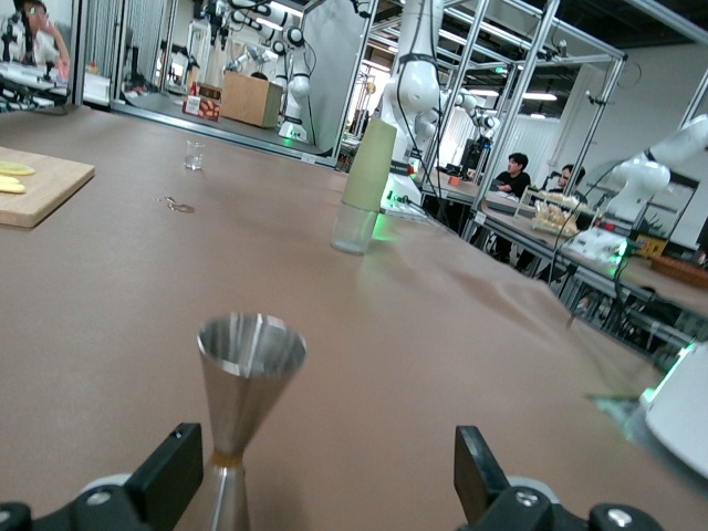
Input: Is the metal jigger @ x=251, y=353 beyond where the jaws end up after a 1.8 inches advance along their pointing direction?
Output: no
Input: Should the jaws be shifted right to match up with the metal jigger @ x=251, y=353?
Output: no
